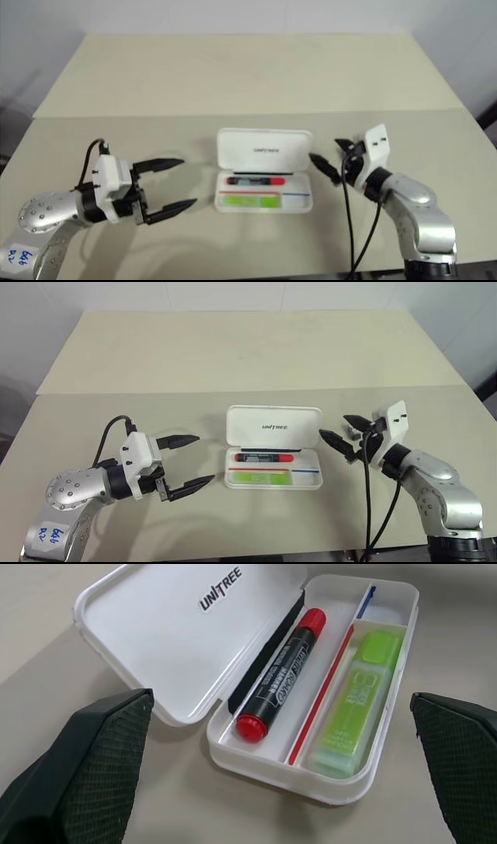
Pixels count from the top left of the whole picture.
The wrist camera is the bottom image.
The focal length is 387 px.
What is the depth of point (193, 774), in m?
0.209
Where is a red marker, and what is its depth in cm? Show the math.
Pixel: (282, 675)
Opposite edges: (270, 668), (295, 682)
Size in pixels = sqrt((295 - 270)**2 + (682 - 668)**2) = 29 px
True size ~ 1.8 cm
Distance = focal length * true size / size in pixels = 387 * 1.8 / 29 = 24.0 cm
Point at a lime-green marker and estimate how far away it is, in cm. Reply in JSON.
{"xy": [358, 702], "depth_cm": 20.8}
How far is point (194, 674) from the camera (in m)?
0.214
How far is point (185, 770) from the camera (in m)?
0.211
